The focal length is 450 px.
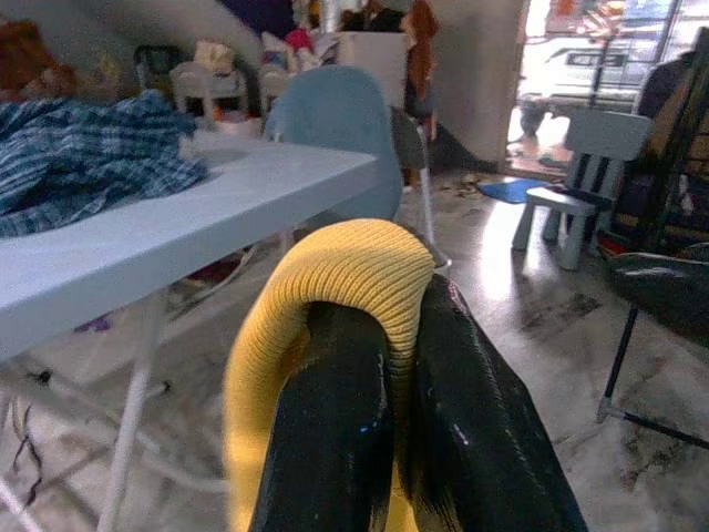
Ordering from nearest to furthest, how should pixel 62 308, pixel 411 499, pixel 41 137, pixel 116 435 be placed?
1. pixel 411 499
2. pixel 62 308
3. pixel 41 137
4. pixel 116 435

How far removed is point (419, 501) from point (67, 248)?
41.5 cm

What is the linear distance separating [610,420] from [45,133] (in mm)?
1274

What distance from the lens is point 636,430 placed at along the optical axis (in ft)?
3.596

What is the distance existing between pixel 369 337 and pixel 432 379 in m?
0.011

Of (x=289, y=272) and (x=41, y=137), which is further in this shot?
(x=41, y=137)

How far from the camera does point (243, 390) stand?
0.293ft

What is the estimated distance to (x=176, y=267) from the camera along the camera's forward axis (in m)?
0.422

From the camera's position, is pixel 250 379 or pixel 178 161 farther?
pixel 178 161

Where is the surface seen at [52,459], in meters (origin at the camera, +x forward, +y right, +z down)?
(0.979, -0.668, 0.418)

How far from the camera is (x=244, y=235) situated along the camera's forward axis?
1.578 ft

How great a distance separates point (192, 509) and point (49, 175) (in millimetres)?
722

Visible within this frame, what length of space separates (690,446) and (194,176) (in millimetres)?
1225

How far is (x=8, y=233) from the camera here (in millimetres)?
410

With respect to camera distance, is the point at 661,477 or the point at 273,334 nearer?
the point at 273,334

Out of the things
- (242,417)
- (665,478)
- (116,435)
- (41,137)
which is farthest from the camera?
(665,478)

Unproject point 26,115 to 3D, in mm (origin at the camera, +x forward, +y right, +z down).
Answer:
(513, -382, -174)

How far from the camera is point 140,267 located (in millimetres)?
391

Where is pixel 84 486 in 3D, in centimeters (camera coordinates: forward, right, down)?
(92.9, -56.8, 45.2)

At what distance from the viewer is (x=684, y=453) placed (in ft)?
3.409

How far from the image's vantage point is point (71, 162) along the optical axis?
47.4 centimetres

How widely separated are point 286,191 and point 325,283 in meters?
0.471

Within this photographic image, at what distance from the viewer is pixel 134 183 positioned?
0.505m
